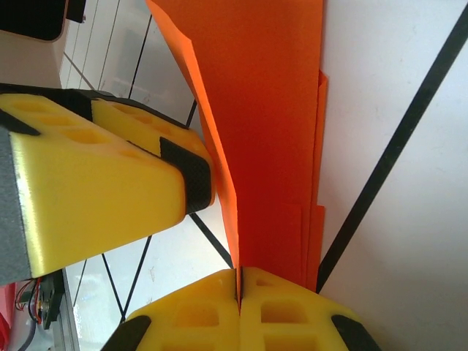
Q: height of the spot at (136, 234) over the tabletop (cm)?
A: ~4.5 cm.
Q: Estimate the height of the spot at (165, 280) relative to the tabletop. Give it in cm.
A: ~0.0 cm.
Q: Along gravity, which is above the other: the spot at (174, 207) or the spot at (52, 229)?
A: The spot at (52, 229).
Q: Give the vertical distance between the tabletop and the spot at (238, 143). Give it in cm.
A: ~1.6 cm.
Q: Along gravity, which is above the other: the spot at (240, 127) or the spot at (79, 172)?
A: The spot at (79, 172).
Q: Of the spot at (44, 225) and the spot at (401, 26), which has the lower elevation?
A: The spot at (401, 26).
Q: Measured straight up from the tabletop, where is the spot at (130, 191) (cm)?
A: ~4.8 cm.
